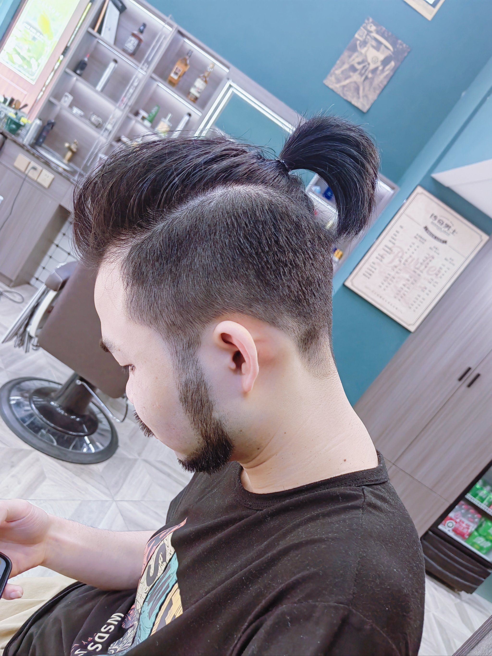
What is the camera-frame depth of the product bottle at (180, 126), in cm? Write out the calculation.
Opposite edges: (190, 112), (173, 137)
Actual size across the view ≈ 21.1 cm
Size in pixels = √((190 − 173)² + (137 − 112)²) = 30 px
Focal length ≈ 510 px
Distance from the camera = focal length × actual size ÷ size in pixels = 510 × 21.1 ÷ 30 = 358.7 cm
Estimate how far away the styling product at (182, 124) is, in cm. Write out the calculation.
Opposite edges: (190, 112), (173, 137)
Actual size across the view ≈ 21.0 cm
Size in pixels = √((190 − 173)² + (137 − 112)²) = 30 px
Distance from the camera = focal length × actual size ÷ size in pixels = 510 × 21.0 ÷ 30 = 357.0 cm
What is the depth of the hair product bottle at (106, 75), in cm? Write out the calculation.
Opposite edges: (115, 59), (97, 90)
Actual size across the view ≈ 25.4 cm
Size in pixels = √((115 − 97)² + (90 − 59)²) = 36 px
Distance from the camera = focal length × actual size ÷ size in pixels = 510 × 25.4 ÷ 36 = 359.8 cm
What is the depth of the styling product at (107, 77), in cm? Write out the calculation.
Opposite edges: (115, 59), (97, 90)
Actual size across the view ≈ 25.4 cm
Size in pixels = √((115 − 97)² + (90 − 59)²) = 36 px
Distance from the camera = focal length × actual size ÷ size in pixels = 510 × 25.4 ÷ 36 = 359.8 cm
